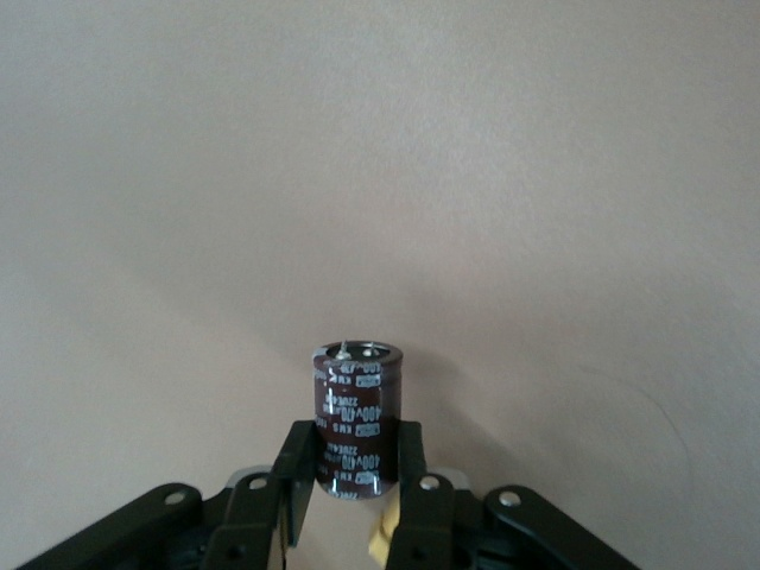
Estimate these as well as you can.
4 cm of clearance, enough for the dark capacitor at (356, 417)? Yes.
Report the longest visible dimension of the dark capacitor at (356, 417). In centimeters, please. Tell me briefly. Looks like 5.1 cm.
